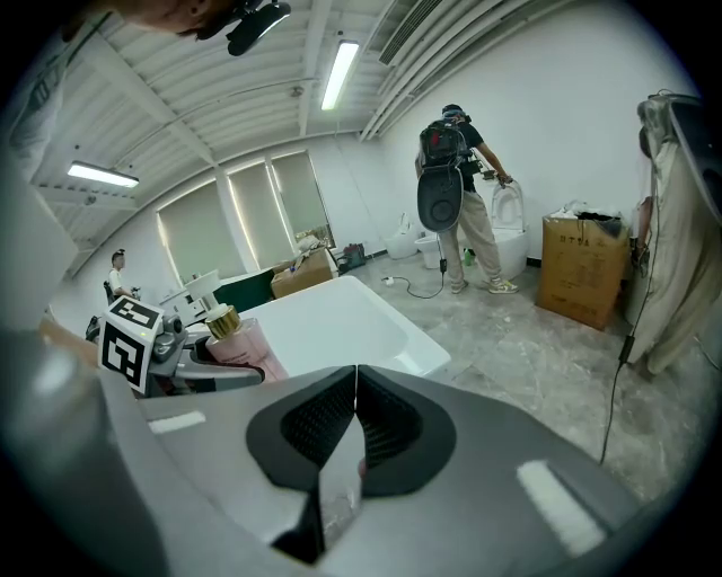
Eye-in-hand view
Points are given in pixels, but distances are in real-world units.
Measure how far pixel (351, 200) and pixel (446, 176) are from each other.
~2.53 m
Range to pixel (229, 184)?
~2.56 m
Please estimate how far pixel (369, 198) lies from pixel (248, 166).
~2.53 m
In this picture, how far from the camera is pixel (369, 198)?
~3.36 m
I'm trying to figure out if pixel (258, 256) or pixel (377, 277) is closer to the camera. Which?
pixel (377, 277)
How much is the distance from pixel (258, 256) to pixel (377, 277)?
~2.41 m
